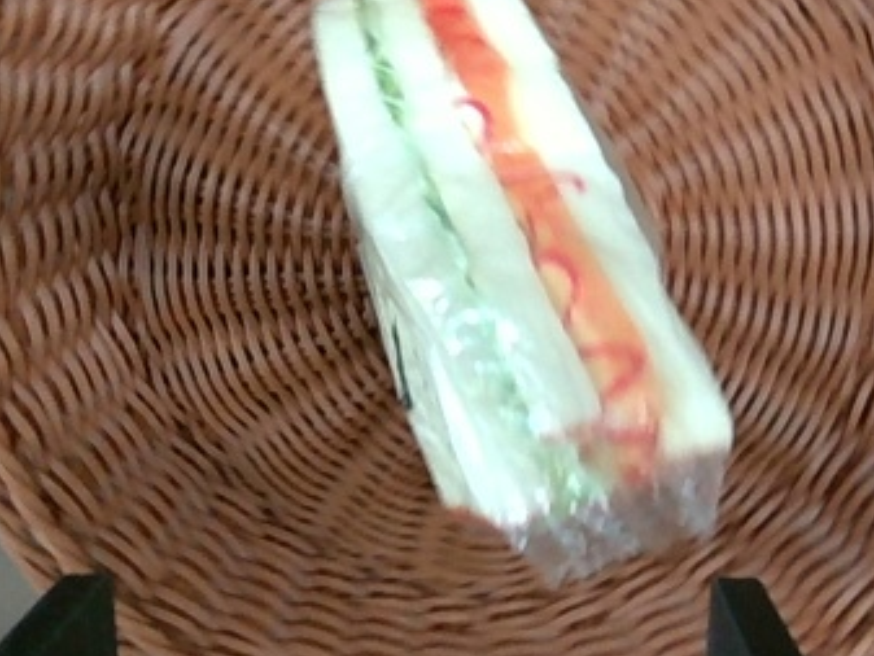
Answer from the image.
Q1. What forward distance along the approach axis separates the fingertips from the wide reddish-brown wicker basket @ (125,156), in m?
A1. 0.124m

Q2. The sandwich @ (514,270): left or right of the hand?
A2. Right

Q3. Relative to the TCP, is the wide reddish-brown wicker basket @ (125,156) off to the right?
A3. No

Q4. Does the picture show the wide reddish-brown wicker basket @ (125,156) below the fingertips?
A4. No

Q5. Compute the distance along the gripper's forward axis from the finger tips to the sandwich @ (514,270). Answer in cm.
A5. 2.9cm

